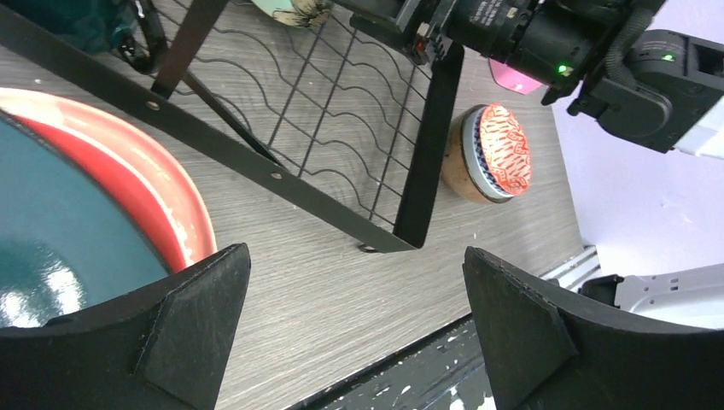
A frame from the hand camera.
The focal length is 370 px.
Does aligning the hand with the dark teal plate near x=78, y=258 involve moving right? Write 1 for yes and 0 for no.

0

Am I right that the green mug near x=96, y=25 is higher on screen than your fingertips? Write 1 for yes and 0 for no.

1

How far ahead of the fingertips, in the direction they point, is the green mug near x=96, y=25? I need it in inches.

6

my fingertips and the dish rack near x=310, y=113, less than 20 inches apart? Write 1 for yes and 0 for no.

1

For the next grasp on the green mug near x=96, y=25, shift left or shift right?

left

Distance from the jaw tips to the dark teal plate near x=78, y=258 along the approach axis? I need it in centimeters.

2

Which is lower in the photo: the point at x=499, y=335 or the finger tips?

the point at x=499, y=335

